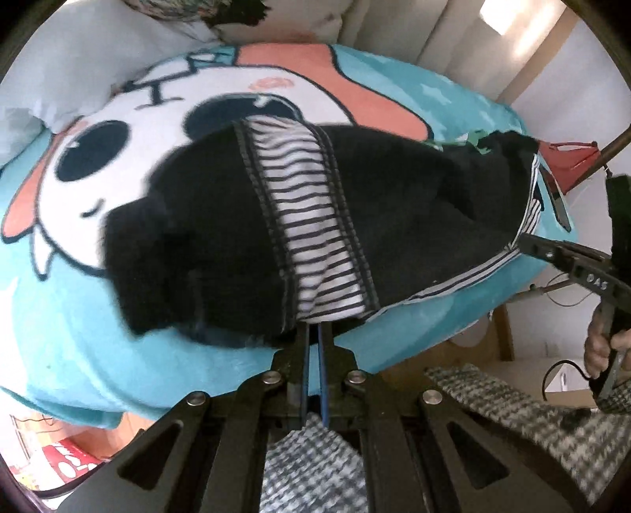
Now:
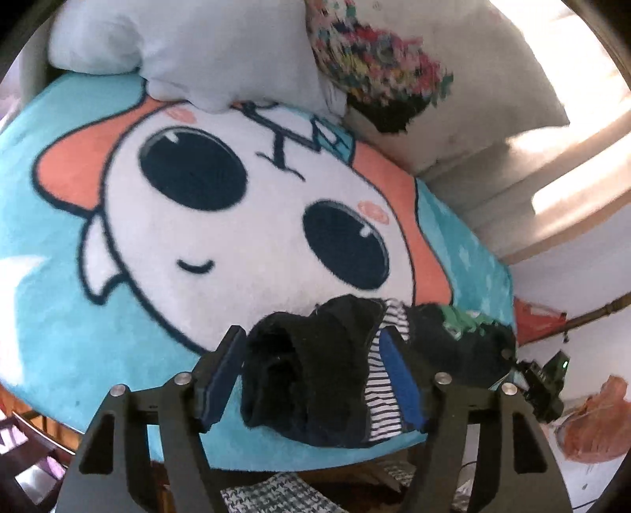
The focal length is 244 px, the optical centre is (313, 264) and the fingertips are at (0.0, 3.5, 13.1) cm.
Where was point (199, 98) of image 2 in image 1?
[86, 108]
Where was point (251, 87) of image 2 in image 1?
[118, 72]
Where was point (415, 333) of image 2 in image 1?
[333, 146]
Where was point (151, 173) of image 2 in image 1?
[63, 175]
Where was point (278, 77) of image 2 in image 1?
[131, 51]
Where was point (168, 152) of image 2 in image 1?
[72, 155]
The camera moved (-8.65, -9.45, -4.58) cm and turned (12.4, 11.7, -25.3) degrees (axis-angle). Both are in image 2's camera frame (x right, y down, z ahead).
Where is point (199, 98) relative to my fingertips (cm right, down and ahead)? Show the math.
Match in image 1: (86, 108)
Lens distortion: too large to triangulate
Estimated depth: about 19.6 cm
Right of the camera: about -12.3 cm
Down from the camera: about -18.0 cm
Offset = (right, down, depth) - fingertips = (-12.3, -18.0, 19.6) - (0.0, 3.5, 13.1) = (-12.3, -21.5, 6.5) cm
Between the fingers? no
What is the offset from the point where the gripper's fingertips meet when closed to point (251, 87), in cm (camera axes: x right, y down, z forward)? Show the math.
Match in image 1: (118, 72)
Lens distortion: too large to triangulate
Estimated depth: about 21.4 cm
Right of the camera: about -6.9 cm
Down from the camera: about -19.8 cm
Offset = (right, down, depth) - fingertips = (-6.9, -19.8, 21.4) - (0.0, 3.5, 13.1) = (-6.9, -23.3, 8.3) cm
Between the fingers? no
